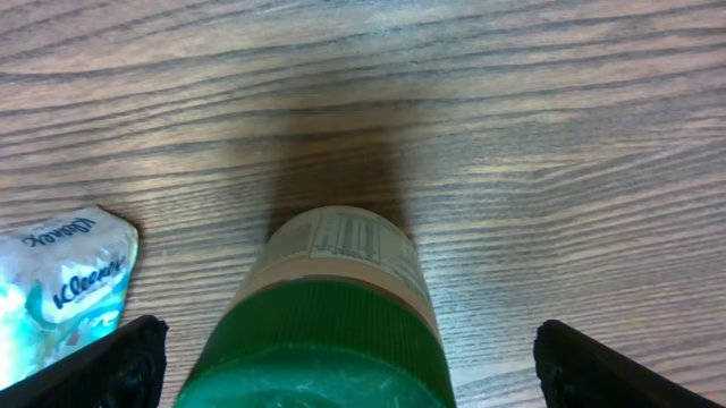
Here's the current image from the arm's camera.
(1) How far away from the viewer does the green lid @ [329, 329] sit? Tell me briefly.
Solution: Roughly 0.076 metres.
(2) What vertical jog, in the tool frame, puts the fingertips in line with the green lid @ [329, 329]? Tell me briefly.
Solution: 0.015 metres up relative to the gripper axis.
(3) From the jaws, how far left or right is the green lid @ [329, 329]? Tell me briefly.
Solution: Something like 0.006 metres left.
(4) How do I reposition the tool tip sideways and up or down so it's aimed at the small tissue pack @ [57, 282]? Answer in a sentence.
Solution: Slide 0.095 metres left and 0.000 metres up.
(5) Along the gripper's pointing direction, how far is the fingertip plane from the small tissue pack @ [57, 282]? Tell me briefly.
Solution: Roughly 0.021 metres.
